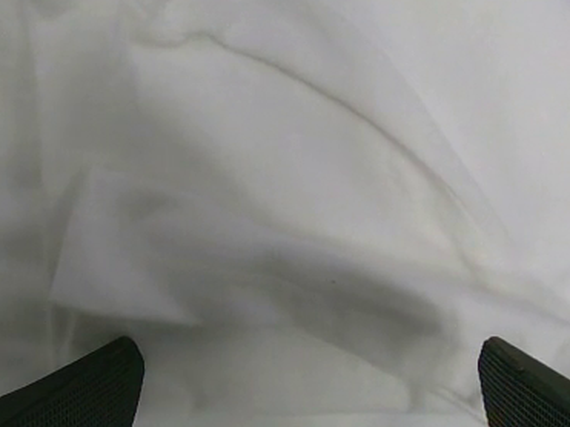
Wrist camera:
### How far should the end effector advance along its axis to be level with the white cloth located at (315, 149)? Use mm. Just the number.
38

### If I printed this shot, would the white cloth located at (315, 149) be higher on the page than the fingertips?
yes

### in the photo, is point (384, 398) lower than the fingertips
yes

